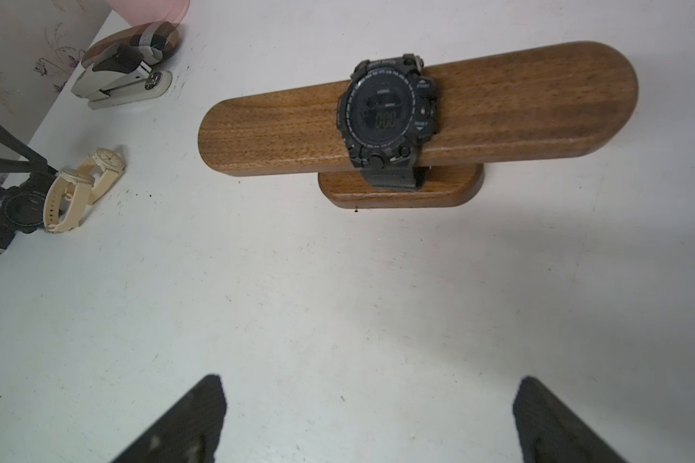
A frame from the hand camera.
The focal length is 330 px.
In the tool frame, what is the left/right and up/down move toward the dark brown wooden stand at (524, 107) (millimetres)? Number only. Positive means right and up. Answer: [+76, +59]
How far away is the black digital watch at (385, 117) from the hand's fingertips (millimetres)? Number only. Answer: 121
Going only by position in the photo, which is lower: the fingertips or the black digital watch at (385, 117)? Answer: the fingertips
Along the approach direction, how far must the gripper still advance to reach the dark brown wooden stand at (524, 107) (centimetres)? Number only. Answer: 9.8
